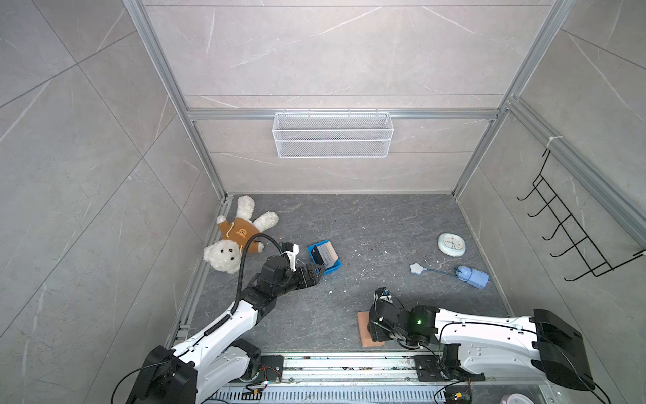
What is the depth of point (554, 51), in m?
0.743
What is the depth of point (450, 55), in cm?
81.0
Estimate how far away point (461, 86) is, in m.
0.878
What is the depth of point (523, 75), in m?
0.831
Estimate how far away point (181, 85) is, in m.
0.872
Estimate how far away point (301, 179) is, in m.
1.201
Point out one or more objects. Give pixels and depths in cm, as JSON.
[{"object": "white round clock", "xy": [453, 245], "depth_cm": 100.5}, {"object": "black wire hook rack", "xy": [553, 202], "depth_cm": 74.3}, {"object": "white wire mesh basket", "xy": [320, 137], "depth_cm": 102.5}]
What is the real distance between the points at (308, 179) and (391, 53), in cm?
61.6
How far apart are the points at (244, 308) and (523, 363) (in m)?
0.599
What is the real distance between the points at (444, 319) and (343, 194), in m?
0.793
